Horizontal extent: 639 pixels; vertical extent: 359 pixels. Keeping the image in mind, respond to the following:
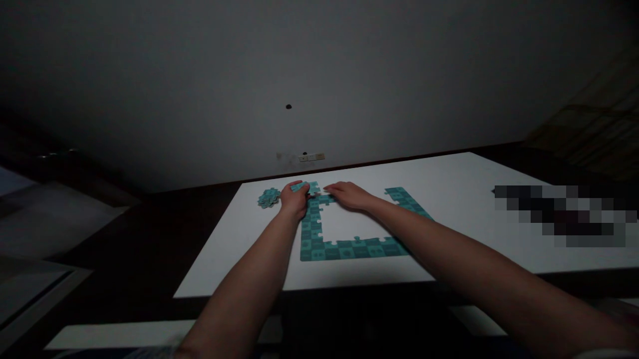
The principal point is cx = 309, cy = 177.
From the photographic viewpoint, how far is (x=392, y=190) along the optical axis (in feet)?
1.490

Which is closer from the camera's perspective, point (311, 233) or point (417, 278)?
point (417, 278)

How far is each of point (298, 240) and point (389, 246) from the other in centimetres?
19.9

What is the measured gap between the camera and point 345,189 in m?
0.388

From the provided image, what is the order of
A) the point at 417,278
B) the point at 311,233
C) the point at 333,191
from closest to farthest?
the point at 417,278 → the point at 311,233 → the point at 333,191

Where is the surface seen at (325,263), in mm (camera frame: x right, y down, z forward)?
(32, 233, 314)

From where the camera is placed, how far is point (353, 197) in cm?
36.4

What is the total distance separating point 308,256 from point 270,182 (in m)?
0.416

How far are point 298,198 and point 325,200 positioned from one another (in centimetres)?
10.4

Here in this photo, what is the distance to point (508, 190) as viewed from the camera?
0.377 meters

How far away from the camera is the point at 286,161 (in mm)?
1575

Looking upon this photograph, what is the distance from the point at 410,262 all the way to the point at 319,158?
1.329 meters

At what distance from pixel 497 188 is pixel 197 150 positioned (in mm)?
2071

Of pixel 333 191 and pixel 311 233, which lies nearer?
pixel 311 233

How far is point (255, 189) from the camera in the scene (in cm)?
62.7

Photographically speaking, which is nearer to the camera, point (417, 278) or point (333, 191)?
point (417, 278)

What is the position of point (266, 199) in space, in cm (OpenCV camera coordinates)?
(-13.5, 9.3, 48.7)

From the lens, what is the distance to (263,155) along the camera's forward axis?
1558 mm

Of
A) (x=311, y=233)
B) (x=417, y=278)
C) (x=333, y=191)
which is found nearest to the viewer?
(x=417, y=278)

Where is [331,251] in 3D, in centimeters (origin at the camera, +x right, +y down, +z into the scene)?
(4.7, 21.0, 33.0)

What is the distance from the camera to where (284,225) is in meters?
0.352

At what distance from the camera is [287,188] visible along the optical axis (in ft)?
1.506

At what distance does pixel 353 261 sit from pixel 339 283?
0.057 meters
